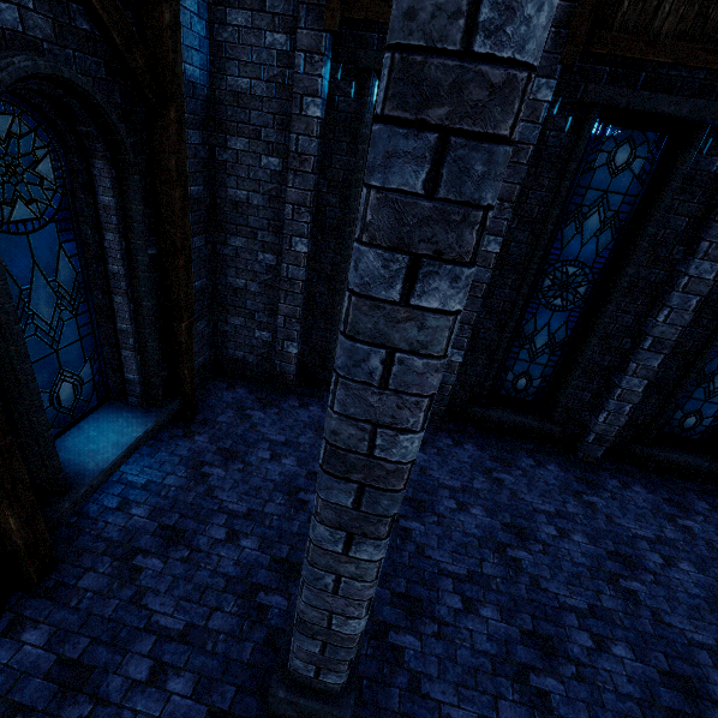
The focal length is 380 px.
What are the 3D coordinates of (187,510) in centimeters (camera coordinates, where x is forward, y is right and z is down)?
(503, -228, 201)

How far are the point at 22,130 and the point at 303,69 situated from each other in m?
3.47

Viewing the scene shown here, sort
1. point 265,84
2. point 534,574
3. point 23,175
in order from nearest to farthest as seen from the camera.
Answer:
1. point 23,175
2. point 534,574
3. point 265,84

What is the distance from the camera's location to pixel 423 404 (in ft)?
5.81

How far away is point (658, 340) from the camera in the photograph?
6.10 meters

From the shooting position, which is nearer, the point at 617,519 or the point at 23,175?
the point at 23,175

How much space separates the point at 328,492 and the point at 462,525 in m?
4.20

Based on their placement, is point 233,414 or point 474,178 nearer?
point 474,178

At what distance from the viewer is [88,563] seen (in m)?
4.24

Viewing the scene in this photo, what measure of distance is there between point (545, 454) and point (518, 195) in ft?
15.4

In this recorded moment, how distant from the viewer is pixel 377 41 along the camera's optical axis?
5214 mm

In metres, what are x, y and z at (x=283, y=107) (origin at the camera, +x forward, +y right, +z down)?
(5.57, -1.10, -3.66)

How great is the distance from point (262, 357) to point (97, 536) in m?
3.95

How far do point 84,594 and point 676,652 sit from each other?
6664mm

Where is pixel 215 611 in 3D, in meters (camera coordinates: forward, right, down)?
(4.05, -1.54, 2.70)

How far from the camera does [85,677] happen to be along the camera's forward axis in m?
3.40

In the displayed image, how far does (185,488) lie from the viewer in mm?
5329

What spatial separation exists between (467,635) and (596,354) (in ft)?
15.9

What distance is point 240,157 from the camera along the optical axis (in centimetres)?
599

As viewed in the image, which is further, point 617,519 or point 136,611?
point 617,519

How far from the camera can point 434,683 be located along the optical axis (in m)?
3.84

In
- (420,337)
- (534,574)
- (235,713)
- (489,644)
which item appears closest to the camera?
(420,337)

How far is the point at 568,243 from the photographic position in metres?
6.16
